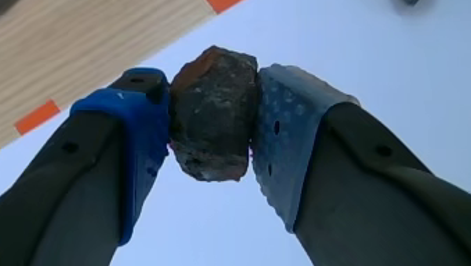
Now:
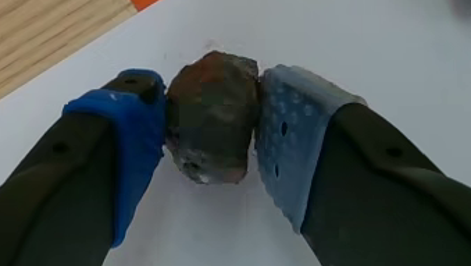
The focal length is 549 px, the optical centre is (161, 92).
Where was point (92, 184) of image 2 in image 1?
on the gripper
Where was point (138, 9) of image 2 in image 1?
[217, 13]
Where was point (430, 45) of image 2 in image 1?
[380, 26]
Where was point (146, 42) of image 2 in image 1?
[222, 30]
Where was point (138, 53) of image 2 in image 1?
[217, 36]
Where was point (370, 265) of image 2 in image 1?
on the gripper
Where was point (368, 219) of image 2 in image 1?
on the gripper
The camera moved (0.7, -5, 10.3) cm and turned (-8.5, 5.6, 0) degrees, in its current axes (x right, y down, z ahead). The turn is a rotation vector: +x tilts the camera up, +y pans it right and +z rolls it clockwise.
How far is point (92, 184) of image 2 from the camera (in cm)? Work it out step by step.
Same point in image 1: it moves with the camera, so can't triangulate
Depth ~ 10.2 cm
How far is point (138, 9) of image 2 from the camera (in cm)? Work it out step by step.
Same point in image 1: (217, 13)
Lens distortion: small
Without the rotation = (217, 13) rotated by (8.5, -5.6, 0) degrees = (164, -72)
Parallax in y = -72 - 9 = -81 px
Pixels from centre = -72 - 92 = -164 px
Depth = (focal length * move down - pixels from centre * move ahead) / parallax = (549 * (-5) - (-164) * 10.3) / (-81) = (-2745 - (-1689.2)) / (-81) = -1055.8 / (-81) = 13.0 cm
